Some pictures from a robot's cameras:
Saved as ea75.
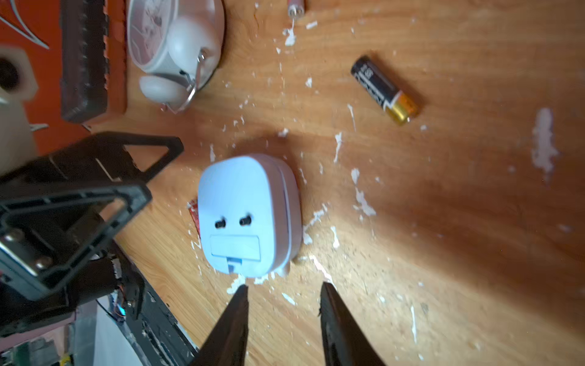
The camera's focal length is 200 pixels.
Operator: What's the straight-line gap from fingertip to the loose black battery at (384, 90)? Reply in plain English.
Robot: 0.120 meters.
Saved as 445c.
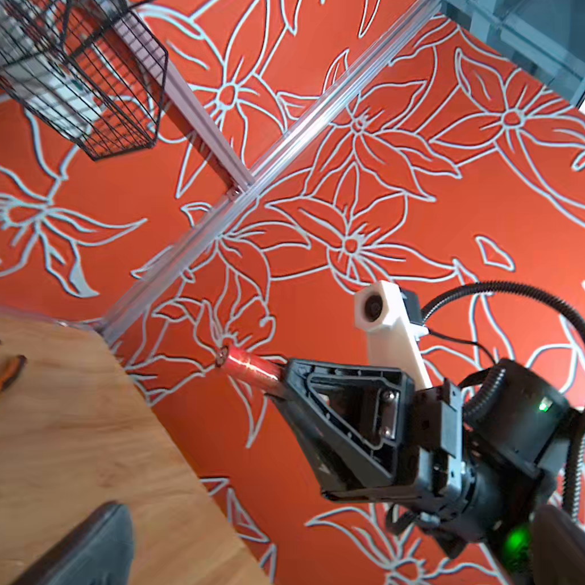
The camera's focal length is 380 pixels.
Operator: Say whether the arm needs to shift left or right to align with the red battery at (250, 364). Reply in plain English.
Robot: Looks like left.
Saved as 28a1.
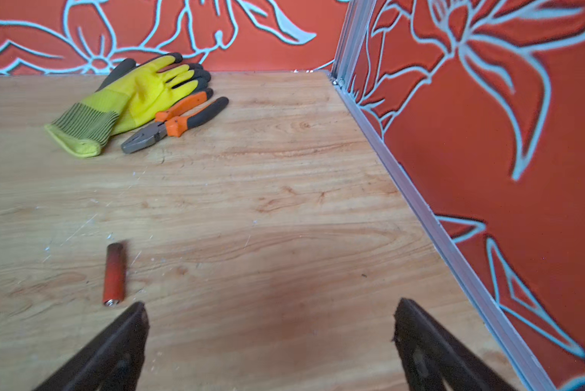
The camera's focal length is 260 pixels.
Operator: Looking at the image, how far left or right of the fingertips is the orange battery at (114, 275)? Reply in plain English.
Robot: Roughly 0.139 meters left.
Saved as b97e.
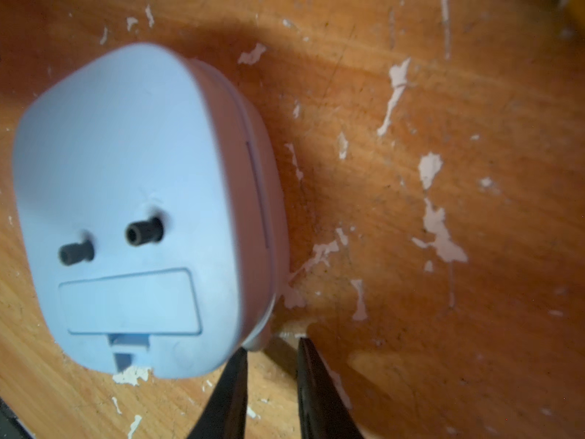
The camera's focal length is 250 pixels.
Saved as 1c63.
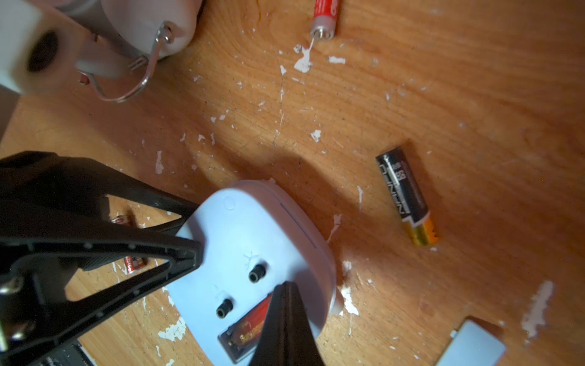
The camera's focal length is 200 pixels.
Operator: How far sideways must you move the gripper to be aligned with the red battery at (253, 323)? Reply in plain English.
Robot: Approximately 0.018 meters left.
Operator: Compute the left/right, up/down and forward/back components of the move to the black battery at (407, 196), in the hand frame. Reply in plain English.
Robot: I'd say 0.061 meters right, 0.034 meters up and 0.027 meters forward.
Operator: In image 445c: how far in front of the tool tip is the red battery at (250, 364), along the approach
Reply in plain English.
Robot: Looks like 0.115 meters.
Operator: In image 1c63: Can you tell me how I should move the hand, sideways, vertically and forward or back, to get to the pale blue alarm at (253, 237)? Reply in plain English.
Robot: It needs 0.018 meters left, 0.014 meters up and 0.020 meters forward.
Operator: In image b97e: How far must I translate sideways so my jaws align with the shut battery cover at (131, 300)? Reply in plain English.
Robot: Just about 0.045 meters left.
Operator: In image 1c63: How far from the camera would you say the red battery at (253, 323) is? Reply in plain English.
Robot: It's 0.108 meters away.
